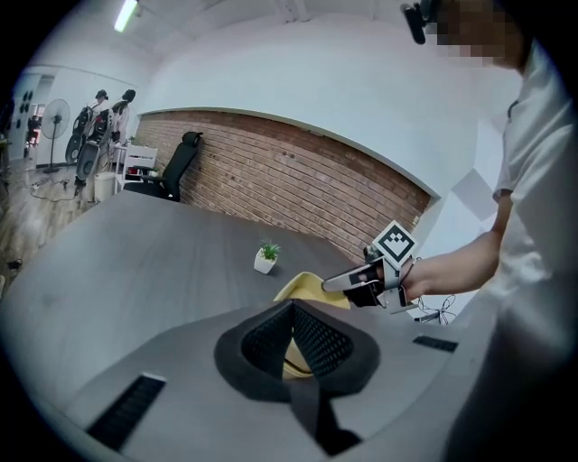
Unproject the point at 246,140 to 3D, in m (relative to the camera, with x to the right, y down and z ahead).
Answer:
(-0.383, -0.825, 1.050)

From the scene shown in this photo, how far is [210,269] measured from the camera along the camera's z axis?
0.287 meters

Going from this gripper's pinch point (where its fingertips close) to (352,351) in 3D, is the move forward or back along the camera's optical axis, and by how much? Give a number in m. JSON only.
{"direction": "back", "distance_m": 0.064}

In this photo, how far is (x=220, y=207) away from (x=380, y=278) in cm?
138.8

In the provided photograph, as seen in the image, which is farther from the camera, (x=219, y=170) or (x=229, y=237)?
(x=219, y=170)

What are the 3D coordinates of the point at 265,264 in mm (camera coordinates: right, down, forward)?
(-63, 85, 347)

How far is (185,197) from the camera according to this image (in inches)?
55.62

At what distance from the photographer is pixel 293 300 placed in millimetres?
104

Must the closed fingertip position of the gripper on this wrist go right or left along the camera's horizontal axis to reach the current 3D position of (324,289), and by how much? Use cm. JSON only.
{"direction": "right", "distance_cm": 6.3}

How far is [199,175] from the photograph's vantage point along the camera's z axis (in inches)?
50.55

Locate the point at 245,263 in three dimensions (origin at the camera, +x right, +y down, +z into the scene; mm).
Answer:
(-123, 87, 367)

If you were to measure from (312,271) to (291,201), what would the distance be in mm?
677

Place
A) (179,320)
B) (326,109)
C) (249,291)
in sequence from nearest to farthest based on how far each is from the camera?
(179,320), (249,291), (326,109)

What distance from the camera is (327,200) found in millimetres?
959

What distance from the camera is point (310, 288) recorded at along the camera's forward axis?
10.78 inches

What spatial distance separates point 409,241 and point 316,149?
0.953m

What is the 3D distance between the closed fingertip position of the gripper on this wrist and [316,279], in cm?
17.6

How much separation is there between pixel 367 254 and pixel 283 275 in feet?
0.783

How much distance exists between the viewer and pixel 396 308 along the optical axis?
0.604 feet

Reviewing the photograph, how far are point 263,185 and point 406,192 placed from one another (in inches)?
43.39

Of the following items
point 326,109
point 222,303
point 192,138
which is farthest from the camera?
point 192,138

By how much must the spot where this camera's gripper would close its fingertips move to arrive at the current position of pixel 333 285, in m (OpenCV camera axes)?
(0.078, 0.049, 0.134)

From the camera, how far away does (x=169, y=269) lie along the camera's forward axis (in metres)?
0.225

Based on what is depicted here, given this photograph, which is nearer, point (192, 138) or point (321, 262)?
point (321, 262)

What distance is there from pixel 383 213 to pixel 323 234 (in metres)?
0.464

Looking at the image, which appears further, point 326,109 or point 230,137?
point 230,137

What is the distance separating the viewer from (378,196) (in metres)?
0.840
